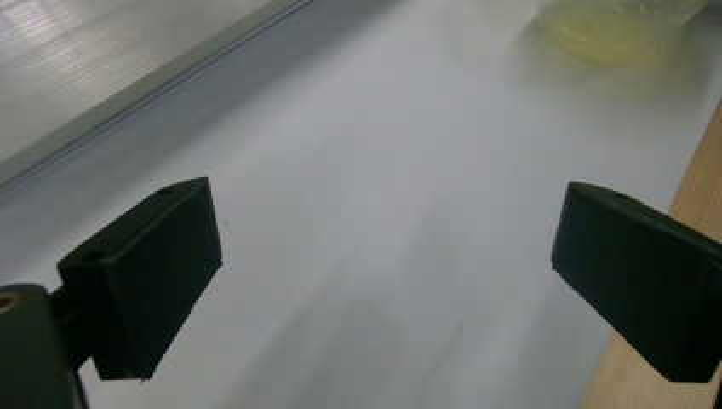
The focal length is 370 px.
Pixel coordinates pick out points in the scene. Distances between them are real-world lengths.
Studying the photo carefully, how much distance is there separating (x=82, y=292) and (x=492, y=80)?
213 mm

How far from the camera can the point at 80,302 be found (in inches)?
2.56

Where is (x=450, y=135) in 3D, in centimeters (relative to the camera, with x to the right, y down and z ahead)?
(4.6, -3.6, 19.0)

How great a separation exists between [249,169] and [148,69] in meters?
0.081

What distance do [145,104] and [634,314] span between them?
8.91 inches

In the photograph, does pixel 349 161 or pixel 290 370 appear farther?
pixel 349 161

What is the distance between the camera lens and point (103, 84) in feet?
0.611

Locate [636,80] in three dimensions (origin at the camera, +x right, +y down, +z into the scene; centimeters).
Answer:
(16.2, -7.3, 21.5)

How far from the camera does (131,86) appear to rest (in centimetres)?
18.7

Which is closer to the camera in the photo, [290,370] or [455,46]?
[290,370]

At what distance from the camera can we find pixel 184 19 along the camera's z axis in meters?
0.217

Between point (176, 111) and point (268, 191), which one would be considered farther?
point (176, 111)

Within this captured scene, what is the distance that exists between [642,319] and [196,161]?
178 mm

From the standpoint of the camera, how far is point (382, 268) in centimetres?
15.0

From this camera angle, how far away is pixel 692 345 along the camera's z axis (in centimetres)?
6.2

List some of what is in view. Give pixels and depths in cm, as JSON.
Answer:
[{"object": "container", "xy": [608, 29], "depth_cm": 23.5}]

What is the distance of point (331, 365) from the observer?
130 mm

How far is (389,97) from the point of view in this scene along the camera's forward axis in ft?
0.672
